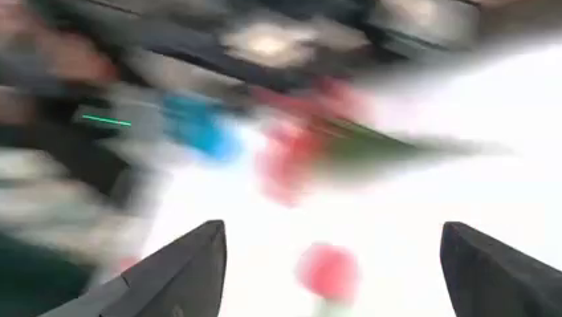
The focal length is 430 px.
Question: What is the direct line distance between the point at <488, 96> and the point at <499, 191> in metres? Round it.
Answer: 0.11 metres

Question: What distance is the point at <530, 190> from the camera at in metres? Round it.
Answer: 0.32 metres

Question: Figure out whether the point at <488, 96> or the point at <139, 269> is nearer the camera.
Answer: the point at <139, 269>

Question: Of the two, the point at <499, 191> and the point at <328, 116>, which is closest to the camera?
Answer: the point at <499, 191>

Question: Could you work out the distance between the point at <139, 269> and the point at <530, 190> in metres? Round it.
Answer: 0.33 metres

